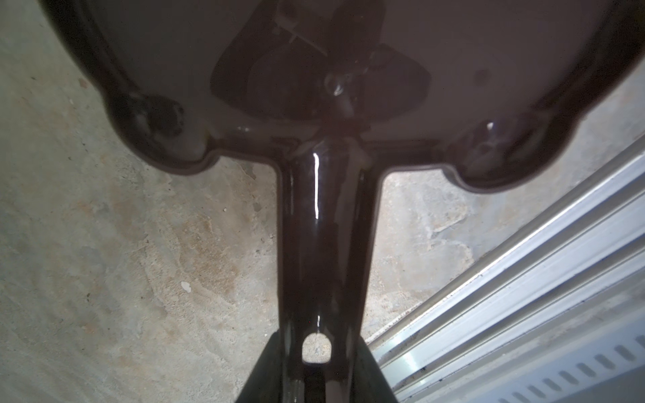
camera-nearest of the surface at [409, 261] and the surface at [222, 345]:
surface at [409, 261]
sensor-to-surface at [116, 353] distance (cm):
20.0
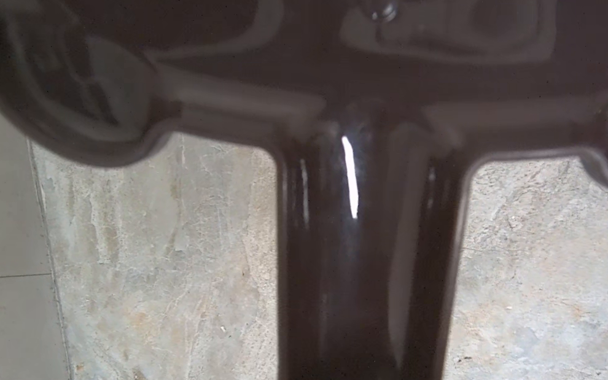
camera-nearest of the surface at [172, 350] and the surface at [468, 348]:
surface at [468, 348]
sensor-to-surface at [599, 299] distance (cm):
24.3
